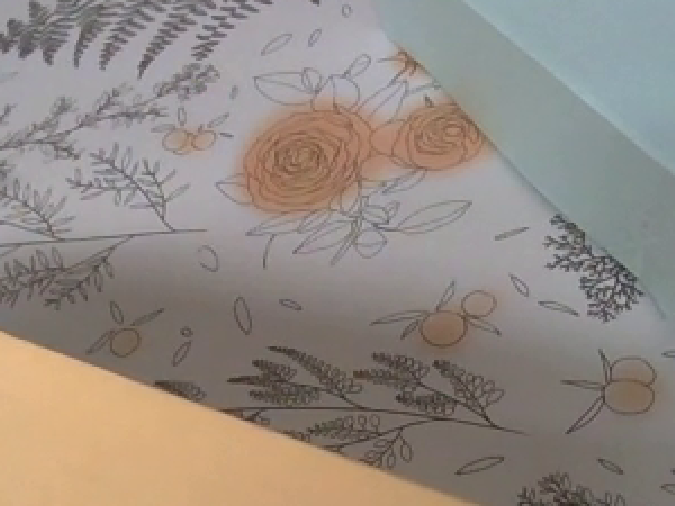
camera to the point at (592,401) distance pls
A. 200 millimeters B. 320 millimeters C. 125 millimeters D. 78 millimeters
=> A
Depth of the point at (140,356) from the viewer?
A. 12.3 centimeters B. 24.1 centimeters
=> B
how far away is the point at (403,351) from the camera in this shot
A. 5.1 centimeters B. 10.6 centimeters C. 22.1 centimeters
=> C
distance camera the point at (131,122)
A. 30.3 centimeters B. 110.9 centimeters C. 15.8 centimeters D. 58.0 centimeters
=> A
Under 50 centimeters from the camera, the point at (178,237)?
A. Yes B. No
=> A
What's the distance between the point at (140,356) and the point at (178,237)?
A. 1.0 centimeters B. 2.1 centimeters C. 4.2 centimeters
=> C
